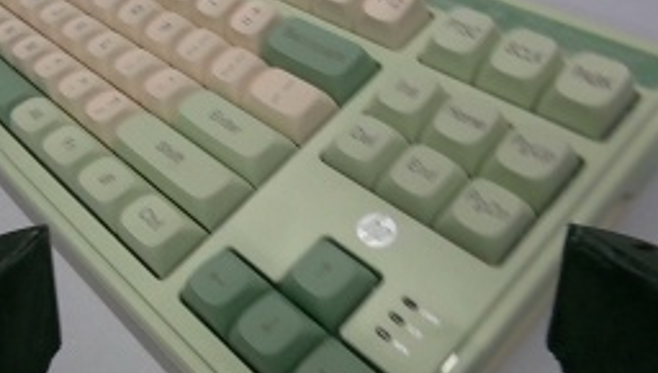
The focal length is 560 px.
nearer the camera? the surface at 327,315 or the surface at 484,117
the surface at 327,315

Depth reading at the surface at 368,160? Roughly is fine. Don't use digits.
six inches

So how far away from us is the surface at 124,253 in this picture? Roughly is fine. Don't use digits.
six inches

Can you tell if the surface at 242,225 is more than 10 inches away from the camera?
no

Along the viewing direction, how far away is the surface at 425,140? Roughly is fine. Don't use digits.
six inches

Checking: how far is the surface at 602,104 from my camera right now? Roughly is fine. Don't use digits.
six inches

